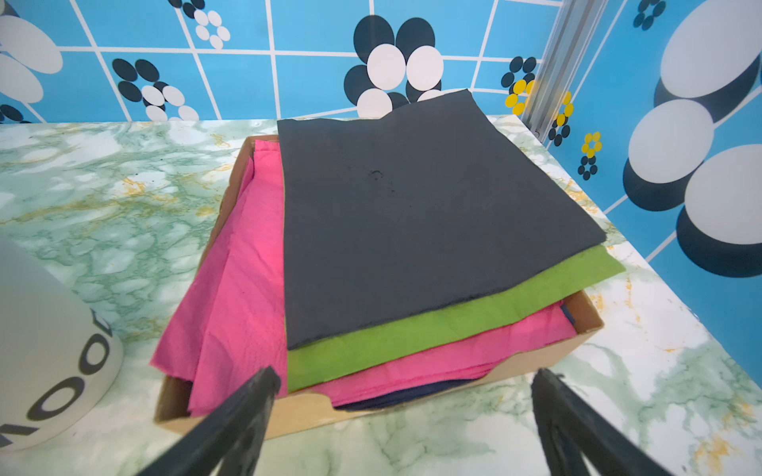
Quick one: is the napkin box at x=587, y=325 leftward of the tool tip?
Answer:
Nope
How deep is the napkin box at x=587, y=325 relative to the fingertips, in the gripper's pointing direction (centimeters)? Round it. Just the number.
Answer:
5
